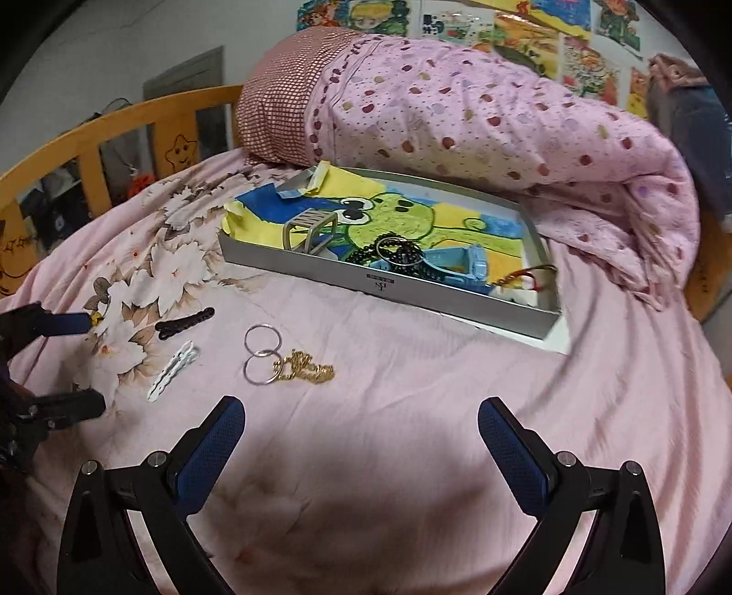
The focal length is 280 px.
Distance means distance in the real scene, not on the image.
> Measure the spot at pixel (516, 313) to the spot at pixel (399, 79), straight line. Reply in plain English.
approx 40.9 centimetres
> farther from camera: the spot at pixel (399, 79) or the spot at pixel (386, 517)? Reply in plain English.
The spot at pixel (399, 79).
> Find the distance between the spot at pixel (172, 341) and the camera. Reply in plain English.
19.7 centimetres.
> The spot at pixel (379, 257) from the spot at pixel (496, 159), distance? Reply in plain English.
Estimated: 22.4 centimetres.
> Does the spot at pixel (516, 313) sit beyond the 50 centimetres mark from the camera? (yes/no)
No
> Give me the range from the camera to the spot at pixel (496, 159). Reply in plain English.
30.1 centimetres from the camera.
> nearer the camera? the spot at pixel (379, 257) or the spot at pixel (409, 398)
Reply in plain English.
The spot at pixel (409, 398) sits closer.
